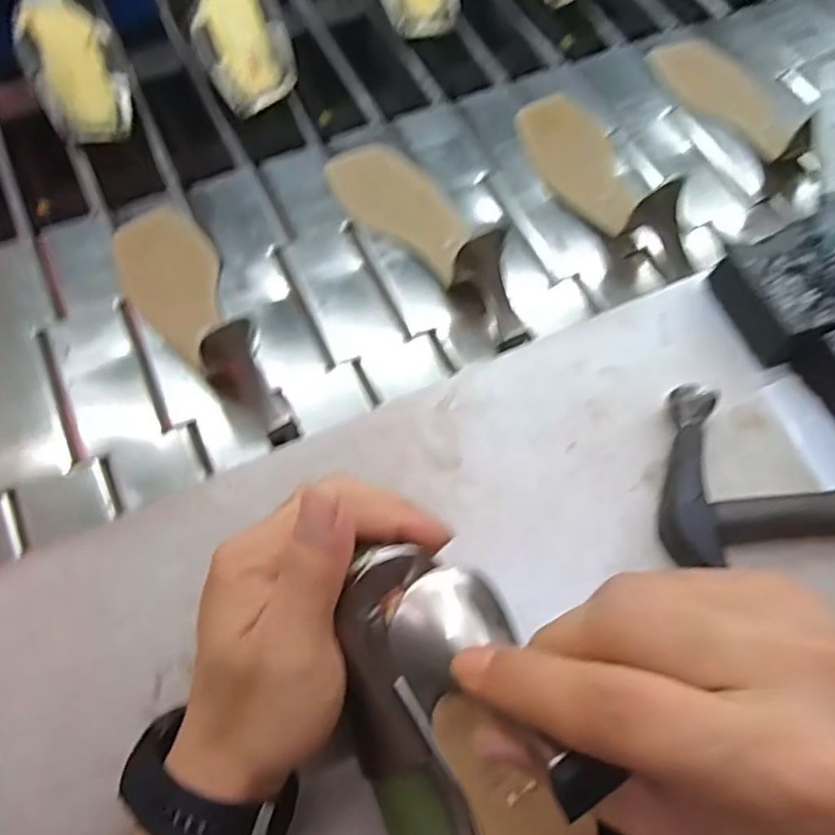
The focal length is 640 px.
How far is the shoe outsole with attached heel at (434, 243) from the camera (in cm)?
49.5
